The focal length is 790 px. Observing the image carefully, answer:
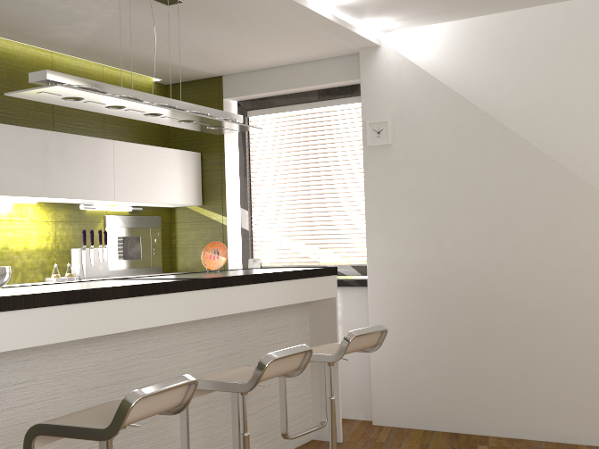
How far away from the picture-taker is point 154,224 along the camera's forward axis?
20.9 feet

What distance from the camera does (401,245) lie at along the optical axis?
5.52 m

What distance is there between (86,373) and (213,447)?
3.59 ft

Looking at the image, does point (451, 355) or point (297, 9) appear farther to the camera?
point (451, 355)

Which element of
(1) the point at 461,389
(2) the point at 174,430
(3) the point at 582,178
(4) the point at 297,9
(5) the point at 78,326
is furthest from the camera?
(1) the point at 461,389

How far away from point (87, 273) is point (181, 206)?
1244 mm

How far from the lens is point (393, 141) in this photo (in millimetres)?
5553

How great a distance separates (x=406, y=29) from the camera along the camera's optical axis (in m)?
5.51

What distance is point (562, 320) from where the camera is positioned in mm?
5015

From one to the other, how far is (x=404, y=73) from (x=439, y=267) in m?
1.36

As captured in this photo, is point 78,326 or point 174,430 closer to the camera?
point 78,326

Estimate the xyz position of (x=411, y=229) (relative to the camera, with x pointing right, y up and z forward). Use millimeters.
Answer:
(765, -37, 5486)

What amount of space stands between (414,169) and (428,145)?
0.18 m

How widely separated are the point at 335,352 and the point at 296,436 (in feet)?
1.70

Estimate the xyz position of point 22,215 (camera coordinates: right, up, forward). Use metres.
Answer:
(-1.84, 0.06, 5.18)

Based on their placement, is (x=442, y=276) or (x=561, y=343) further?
(x=442, y=276)

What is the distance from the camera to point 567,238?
5.01 metres

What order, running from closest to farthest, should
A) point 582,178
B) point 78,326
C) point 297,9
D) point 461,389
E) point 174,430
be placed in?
point 78,326
point 174,430
point 297,9
point 582,178
point 461,389

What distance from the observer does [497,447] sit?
493 cm

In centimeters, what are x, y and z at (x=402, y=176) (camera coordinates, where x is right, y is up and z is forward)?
(71, 33, 552)

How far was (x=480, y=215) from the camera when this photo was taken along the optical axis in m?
5.26

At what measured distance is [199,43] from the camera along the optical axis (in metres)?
5.32

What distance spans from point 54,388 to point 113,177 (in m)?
2.49
